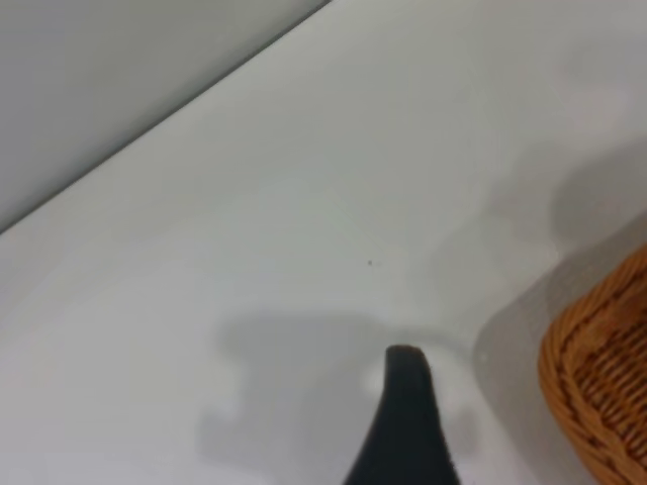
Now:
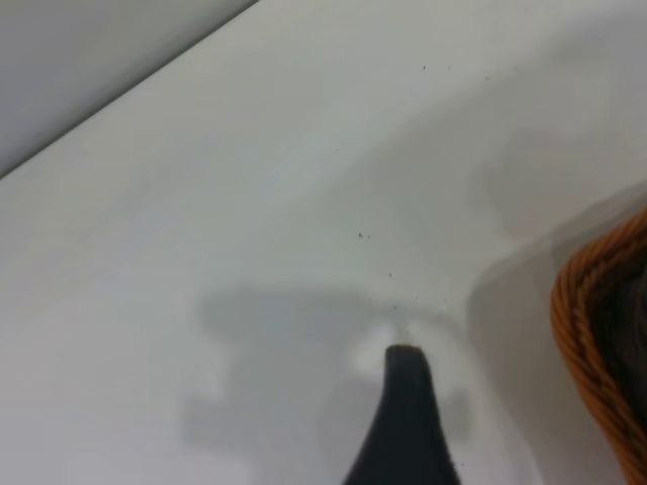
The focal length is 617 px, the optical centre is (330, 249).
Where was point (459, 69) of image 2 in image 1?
[459, 104]
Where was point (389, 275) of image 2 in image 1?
[397, 300]
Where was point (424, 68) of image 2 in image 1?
[426, 104]
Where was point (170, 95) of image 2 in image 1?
[189, 135]
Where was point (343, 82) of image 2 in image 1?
[350, 119]
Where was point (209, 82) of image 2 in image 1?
[225, 121]
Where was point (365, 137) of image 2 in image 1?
[372, 170]
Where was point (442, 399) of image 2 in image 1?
[449, 418]
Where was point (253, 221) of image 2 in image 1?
[267, 251]
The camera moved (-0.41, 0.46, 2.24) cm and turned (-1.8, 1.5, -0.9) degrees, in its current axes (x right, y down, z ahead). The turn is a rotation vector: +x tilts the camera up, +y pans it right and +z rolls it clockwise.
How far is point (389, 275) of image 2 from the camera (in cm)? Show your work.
Match in image 1: (397, 300)
Lens distortion: small
Corrected for the turn = (397, 300) rotated by (1.8, -1.5, 0.9) degrees = (380, 281)
Shift in x = 380 - 389 = -9 px, too small to triangulate
Depth ~ 37.3 cm
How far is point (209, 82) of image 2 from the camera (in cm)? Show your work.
Match in image 1: (225, 121)
Lens distortion: small
Corrected for the turn = (225, 121) rotated by (1.8, -1.5, 0.9) degrees = (210, 98)
Shift in y = 98 - 82 = 16 px
Pixels from centre = 98 - 249 = -151 px
Depth = (focal length * move down - pixels from centre * move ahead) / shift = (617 * 0.46 - (-151) * 2.24) / 16 = (283.82 - (-338.24)) / 16 = 622.06 / 16 = 38.9 cm
